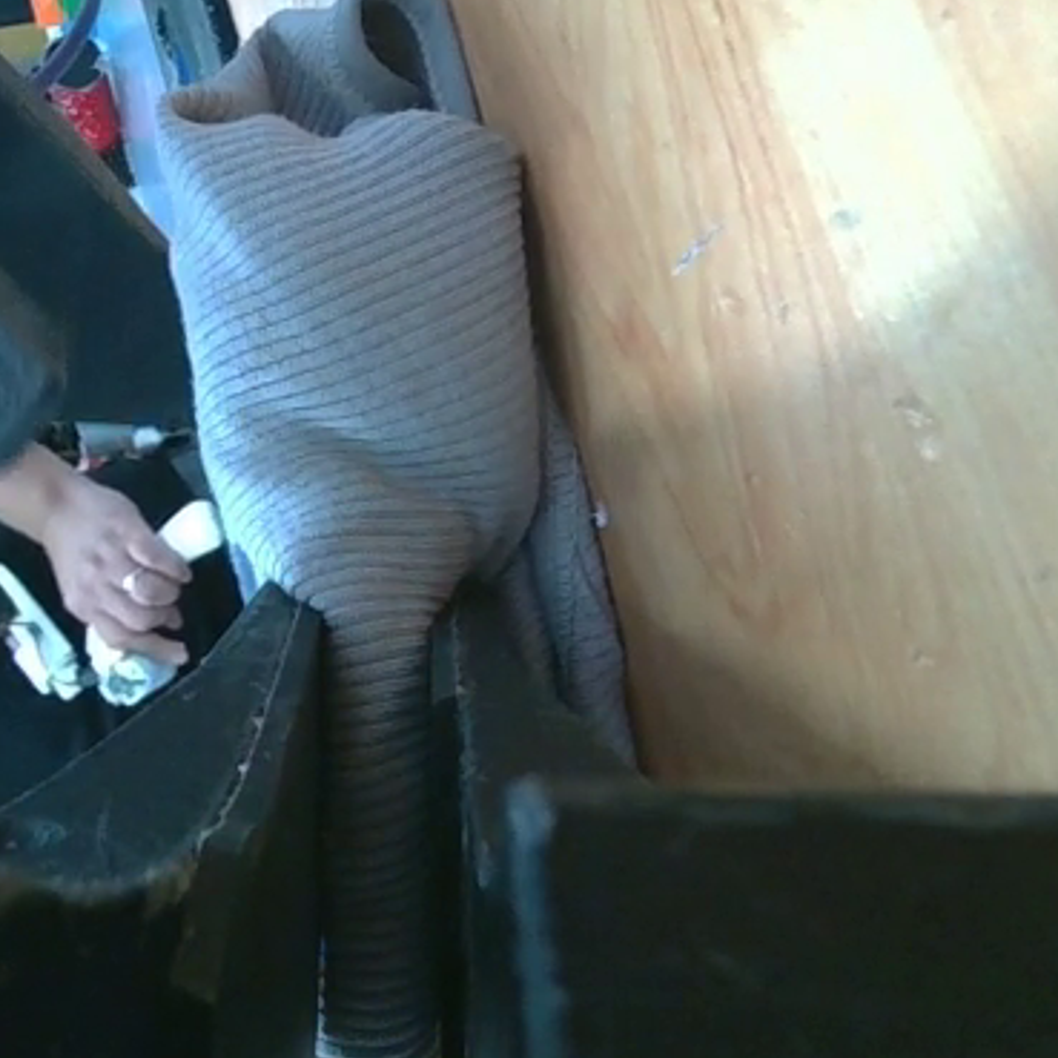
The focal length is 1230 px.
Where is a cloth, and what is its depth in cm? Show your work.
Location: (388, 460)
Edges: (253, 581), (592, 522)
Size in pixels = √((592 − 253)² + (581 − 522)²) = 344 px
True size ≈ 3.8 cm
Depth = focal length × true size / size in pixels = 1230 × 3.8 / 344 = 13.6 cm
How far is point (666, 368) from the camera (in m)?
0.110
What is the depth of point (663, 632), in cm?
12.7
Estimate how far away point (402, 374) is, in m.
0.125
